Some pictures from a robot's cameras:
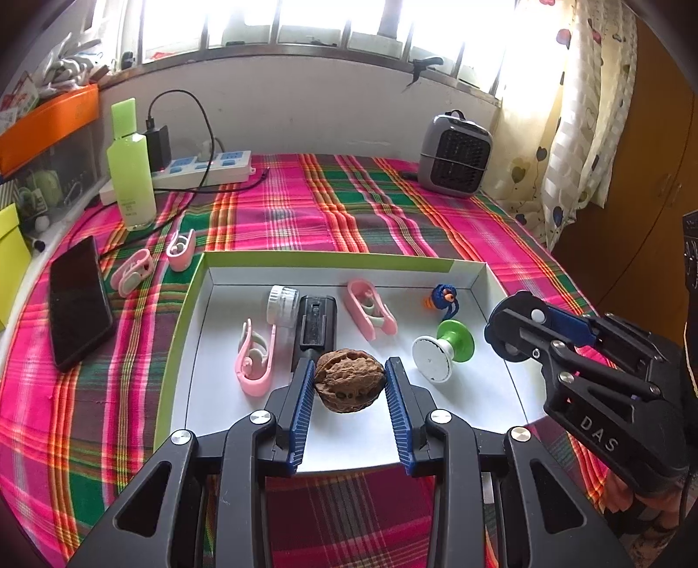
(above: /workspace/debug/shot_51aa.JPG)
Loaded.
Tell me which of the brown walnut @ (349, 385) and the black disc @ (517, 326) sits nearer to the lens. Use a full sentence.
For the brown walnut @ (349, 385) versus the black disc @ (517, 326), closer to the camera is the brown walnut.

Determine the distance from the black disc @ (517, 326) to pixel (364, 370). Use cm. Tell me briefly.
The black disc @ (517, 326) and pixel (364, 370) are 9.4 cm apart.

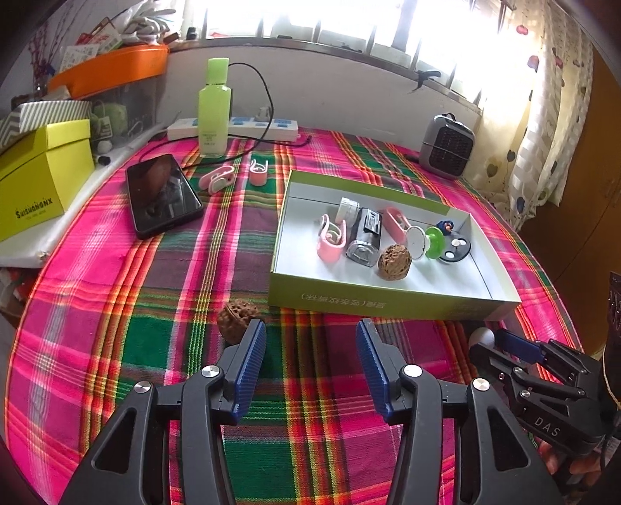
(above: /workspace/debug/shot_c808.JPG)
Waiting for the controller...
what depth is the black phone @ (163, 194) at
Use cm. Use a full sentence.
The distance from the camera to the black phone @ (163, 194) is 21.8 cm.

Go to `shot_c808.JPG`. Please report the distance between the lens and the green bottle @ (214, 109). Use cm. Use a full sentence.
Seen from the camera, the green bottle @ (214, 109) lies at a depth of 26.1 cm.

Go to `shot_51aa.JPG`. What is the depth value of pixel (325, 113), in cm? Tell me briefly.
The depth of pixel (325, 113) is 45.9 cm.

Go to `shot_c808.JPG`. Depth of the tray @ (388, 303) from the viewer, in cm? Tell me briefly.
From the lens, the tray @ (388, 303) is about 15.9 cm away.

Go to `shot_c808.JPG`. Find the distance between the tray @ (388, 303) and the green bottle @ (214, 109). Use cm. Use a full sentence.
The 3D distance between the tray @ (388, 303) and the green bottle @ (214, 109) comes to 32.2 cm.

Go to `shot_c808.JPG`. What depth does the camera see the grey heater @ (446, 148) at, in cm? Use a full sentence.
Judging by eye, the grey heater @ (446, 148) is 40.0 cm from the camera.

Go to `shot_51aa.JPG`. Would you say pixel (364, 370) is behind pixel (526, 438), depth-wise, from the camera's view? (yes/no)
Yes.

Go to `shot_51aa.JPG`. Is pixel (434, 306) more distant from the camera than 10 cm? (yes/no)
Yes.

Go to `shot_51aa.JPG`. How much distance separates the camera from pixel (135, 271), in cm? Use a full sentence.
From where the picture was taken, pixel (135, 271) is about 18.1 cm away.

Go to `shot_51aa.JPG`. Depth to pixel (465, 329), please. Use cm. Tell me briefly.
The image puts pixel (465, 329) at a depth of 17.0 cm.

